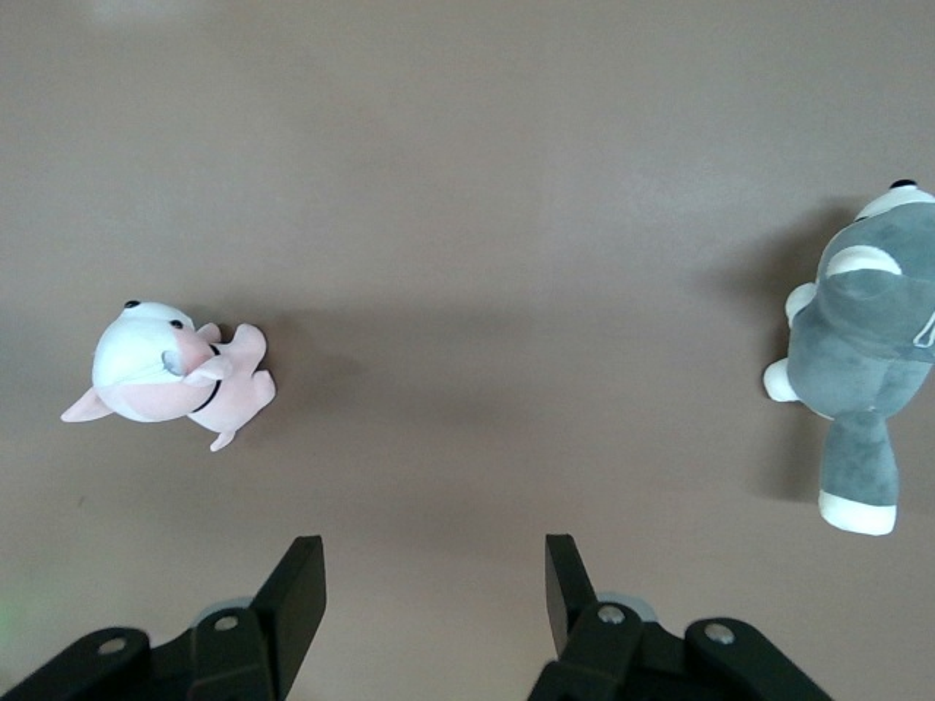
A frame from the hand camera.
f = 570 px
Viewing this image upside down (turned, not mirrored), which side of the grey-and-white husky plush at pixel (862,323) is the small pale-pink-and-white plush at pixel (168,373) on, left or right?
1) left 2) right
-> 2)
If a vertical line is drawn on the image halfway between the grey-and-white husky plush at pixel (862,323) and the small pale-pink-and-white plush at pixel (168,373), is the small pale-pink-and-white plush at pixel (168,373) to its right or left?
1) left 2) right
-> 1)
